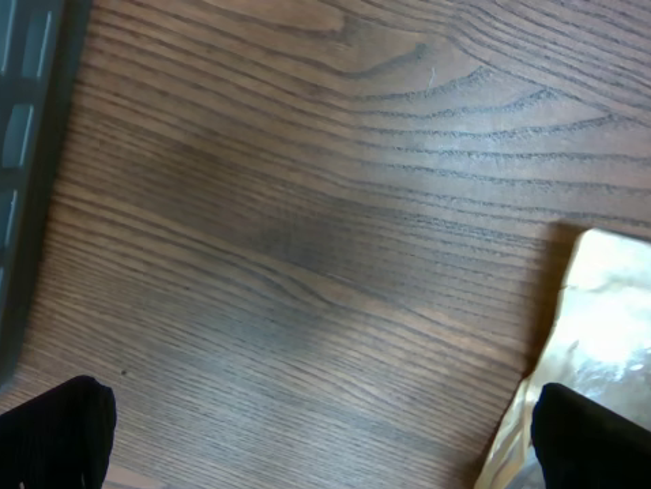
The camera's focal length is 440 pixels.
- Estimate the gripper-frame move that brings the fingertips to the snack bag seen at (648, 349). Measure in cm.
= right 16.3, down 6.8, forward 10.1
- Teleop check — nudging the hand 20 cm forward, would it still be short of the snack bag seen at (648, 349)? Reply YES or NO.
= NO
